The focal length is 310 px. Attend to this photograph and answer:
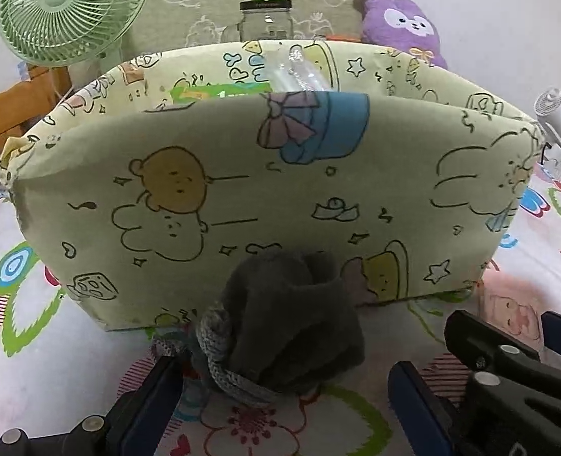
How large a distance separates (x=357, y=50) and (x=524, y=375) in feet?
0.698

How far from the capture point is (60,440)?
0.054m

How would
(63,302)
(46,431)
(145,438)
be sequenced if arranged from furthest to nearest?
(63,302)
(46,431)
(145,438)

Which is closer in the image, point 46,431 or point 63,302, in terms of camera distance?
point 46,431

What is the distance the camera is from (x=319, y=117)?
0.241 feet

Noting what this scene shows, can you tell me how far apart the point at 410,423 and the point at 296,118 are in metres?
0.093

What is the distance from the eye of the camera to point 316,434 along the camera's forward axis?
0.097 m

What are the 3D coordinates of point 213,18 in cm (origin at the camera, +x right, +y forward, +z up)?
(-11.6, 45.8, 37.8)

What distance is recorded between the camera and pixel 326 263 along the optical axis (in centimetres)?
9.5

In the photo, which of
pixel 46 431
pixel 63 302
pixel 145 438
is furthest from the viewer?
pixel 63 302

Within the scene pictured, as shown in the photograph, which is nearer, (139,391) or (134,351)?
(139,391)

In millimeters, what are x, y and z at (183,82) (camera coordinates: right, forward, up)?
(-65, 192, 101)

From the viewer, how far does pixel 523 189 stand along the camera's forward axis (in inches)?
3.78

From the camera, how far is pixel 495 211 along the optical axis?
104 millimetres

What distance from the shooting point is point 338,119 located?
0.074 metres

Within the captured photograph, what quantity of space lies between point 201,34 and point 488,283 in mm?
563

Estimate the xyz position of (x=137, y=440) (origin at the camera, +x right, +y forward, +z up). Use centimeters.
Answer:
(-3.9, 6.2, -5.4)

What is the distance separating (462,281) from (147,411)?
0.472 ft

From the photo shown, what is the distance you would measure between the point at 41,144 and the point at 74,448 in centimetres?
8.1

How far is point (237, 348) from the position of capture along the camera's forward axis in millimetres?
83

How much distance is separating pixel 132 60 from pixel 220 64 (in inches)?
2.43

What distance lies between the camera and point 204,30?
47.1 cm

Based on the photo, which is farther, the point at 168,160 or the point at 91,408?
the point at 91,408
